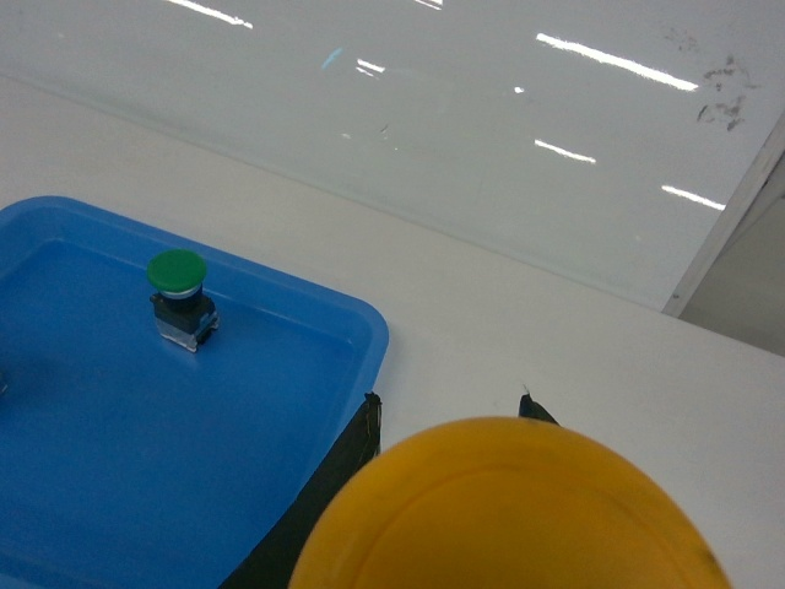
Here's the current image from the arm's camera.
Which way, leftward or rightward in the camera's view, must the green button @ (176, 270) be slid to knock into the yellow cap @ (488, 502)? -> rightward
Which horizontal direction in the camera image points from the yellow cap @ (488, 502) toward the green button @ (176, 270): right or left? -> left
